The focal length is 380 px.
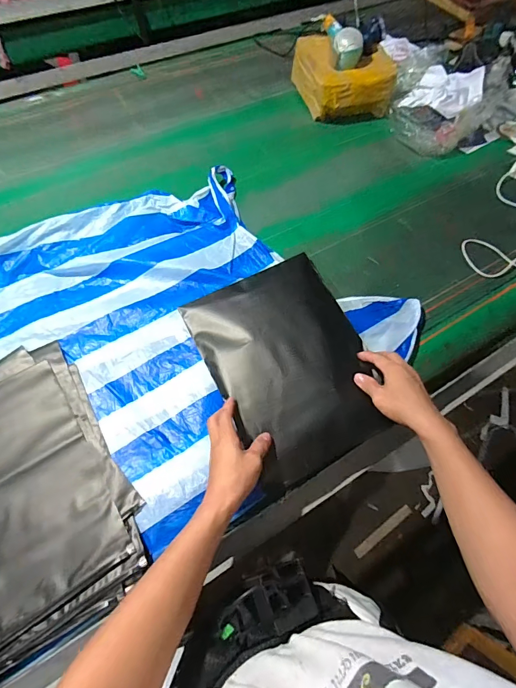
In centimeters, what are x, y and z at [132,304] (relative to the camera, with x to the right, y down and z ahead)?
(-23.8, -7.5, 70.9)

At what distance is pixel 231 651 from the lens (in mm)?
410

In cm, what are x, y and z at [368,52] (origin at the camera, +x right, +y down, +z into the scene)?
(27.8, -73.7, 95.1)

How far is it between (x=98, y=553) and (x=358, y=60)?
1146 millimetres

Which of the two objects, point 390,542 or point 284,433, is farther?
point 390,542

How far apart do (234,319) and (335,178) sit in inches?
19.37

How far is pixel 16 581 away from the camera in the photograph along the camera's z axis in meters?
0.493

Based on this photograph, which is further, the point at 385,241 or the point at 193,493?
the point at 385,241

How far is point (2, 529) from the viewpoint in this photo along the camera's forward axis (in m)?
0.523

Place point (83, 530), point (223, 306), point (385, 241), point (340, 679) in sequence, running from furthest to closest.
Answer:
point (385, 241), point (223, 306), point (83, 530), point (340, 679)

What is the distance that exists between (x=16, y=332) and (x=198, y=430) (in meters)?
0.376

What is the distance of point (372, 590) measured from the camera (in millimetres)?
1224

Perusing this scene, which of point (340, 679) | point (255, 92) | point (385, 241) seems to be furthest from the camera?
point (255, 92)

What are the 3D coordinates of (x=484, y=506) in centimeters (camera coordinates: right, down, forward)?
(25.1, 18.1, 41.7)

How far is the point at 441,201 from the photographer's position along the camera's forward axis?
862 millimetres

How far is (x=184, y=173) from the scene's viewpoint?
921mm

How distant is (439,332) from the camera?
27.87 inches

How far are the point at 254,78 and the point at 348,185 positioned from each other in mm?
461

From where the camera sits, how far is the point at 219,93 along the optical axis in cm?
101.6

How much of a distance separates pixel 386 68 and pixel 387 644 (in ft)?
3.775

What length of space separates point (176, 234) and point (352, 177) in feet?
1.458

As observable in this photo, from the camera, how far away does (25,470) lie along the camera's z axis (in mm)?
563

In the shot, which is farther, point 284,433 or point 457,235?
point 457,235
